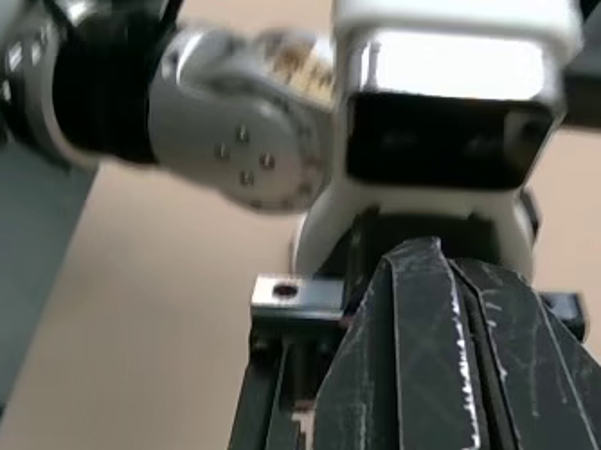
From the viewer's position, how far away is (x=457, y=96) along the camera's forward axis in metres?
0.126

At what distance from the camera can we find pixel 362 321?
74mm

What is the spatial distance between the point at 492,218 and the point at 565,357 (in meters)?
0.092

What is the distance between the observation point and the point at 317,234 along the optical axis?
7.24 inches

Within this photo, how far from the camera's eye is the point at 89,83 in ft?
0.903

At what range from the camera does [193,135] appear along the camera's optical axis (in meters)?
0.258

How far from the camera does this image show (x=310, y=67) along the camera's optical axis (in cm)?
24.3

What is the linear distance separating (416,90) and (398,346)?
71 millimetres

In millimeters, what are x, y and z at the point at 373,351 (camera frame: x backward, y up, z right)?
(-69, -12, 7)

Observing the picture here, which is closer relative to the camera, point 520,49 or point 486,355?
point 486,355

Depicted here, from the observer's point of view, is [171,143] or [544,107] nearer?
[544,107]

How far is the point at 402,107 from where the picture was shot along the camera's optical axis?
130 mm

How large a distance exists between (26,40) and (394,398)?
255mm

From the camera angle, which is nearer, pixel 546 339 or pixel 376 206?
pixel 546 339

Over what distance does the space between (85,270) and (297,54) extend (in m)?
0.174

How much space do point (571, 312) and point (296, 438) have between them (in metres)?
0.066

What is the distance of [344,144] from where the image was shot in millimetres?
145

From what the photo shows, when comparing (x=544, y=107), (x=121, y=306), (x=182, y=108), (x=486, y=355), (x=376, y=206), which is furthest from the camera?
(x=121, y=306)

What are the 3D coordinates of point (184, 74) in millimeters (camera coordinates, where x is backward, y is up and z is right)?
(-253, 52, -39)

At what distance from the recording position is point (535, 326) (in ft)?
0.230

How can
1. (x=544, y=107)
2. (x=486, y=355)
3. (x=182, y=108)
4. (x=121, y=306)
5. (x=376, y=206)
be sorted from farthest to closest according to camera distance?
(x=121, y=306) > (x=182, y=108) > (x=376, y=206) > (x=544, y=107) > (x=486, y=355)

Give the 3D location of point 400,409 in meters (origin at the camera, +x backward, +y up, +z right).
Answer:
(-0.060, -0.016, 0.009)
